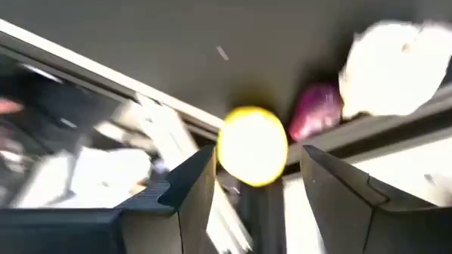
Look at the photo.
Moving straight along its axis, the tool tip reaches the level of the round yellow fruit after 6.9 centimetres.
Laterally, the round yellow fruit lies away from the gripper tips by 0.2 centimetres left.
